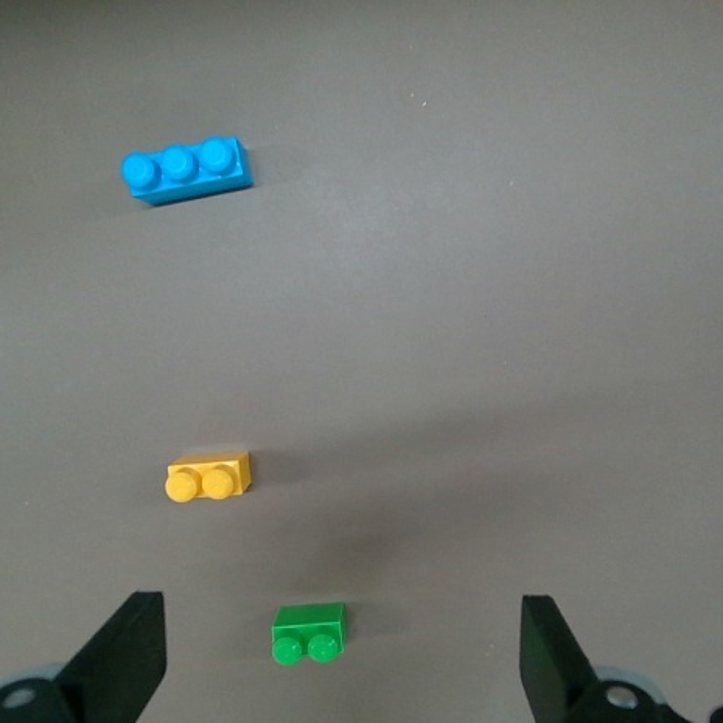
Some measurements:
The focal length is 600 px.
1. Printing this photo line by line beginning at the top, would the green brick at (310,632) start printing earlier than the block at (209,478)?
No.
2. Tearing strips off a print of this image starting at its bottom, which of the block at (209,478) or the green brick at (310,632) is torn away first?
The green brick.
